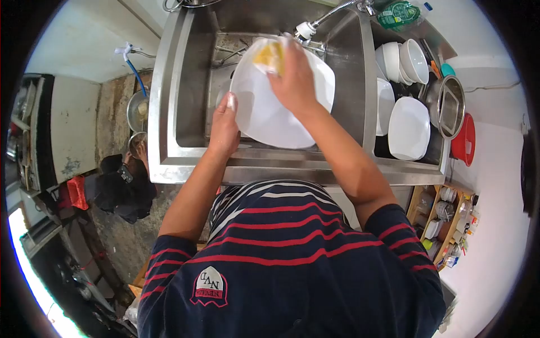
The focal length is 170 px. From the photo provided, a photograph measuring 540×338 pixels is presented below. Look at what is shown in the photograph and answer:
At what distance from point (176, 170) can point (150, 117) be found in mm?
149

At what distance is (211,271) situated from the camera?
0.172 meters

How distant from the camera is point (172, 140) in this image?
0.367 meters

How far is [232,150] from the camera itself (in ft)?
1.163

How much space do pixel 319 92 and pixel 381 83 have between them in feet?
1.139

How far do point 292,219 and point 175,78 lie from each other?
1.364 ft

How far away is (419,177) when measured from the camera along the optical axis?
48.6 centimetres

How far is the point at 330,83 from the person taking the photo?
35.6cm

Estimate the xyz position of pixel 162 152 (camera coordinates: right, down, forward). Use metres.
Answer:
(-0.262, -0.050, 0.356)

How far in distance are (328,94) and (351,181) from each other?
0.215 m

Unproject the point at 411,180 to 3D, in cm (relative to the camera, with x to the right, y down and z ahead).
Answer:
(52.1, 2.8, 48.3)

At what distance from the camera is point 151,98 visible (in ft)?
1.044

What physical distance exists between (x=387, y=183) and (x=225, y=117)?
1.101ft

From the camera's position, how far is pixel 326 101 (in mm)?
380

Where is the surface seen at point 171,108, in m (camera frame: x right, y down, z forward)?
(-0.244, -0.158, 0.352)

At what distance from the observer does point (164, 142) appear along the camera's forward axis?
357 mm

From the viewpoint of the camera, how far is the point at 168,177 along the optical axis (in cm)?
37.4
